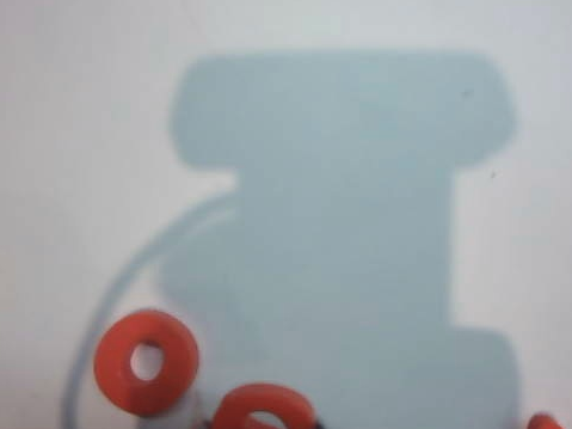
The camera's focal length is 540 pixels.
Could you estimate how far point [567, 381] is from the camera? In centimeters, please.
12.6
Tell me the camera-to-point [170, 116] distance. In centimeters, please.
13.7
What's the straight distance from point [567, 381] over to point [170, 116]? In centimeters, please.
11.6
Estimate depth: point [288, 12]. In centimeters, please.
13.4
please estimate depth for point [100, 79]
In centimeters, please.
13.8
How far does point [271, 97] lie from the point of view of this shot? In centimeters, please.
13.4
